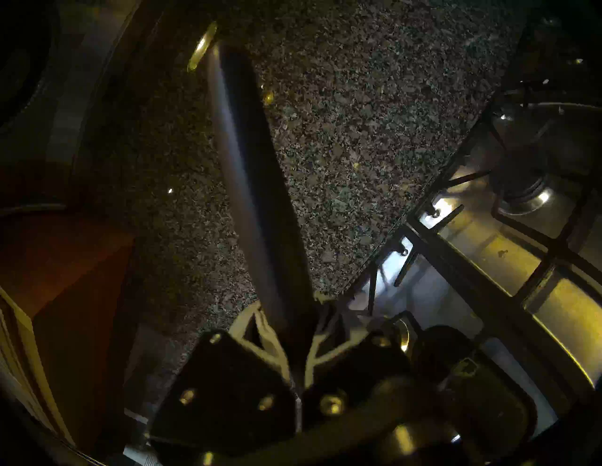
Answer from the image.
How far away from the viewer does the spot at pixel (321, 258) sit? No need to be exact. Say it as you would aloud.
Answer: Four hundred eighty-six millimetres
Compare the depth of the spot at pixel (415, 122) and the spot at pixel (194, 329); which is closer to the camera?
Answer: The spot at pixel (415, 122)
nearer the camera? the spot at pixel (321, 19) or the spot at pixel (222, 299)
Answer: The spot at pixel (321, 19)
